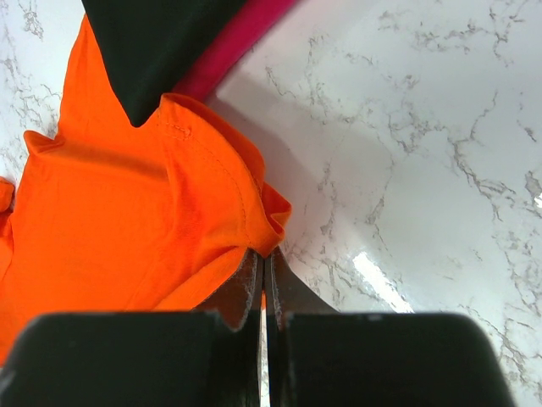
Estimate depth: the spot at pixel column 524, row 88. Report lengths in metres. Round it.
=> 0.13 m
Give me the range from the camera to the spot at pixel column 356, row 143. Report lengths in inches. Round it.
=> 7 in
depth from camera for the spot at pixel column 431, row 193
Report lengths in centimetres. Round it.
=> 16 cm
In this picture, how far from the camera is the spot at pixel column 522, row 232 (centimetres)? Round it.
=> 14 cm
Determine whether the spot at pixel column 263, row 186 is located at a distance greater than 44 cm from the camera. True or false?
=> false
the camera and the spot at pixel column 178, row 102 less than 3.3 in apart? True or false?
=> false
